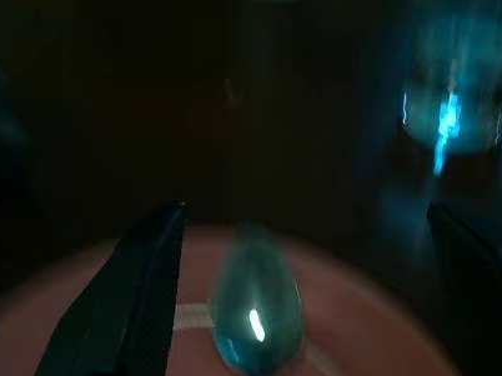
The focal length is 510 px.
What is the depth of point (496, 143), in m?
0.348
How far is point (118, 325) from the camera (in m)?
0.069
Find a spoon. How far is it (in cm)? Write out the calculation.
Location: (256, 307)
Opposite edges: (216, 345), (301, 338)
Span in the image = √((301 − 216)² + (345 − 338)²) = 85 px
Actual span ≈ 3.4 cm
Distance = focal length × actual span ÷ span in the image = 510 × 3.4 ÷ 85 = 20.4 cm
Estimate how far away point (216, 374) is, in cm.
19.5
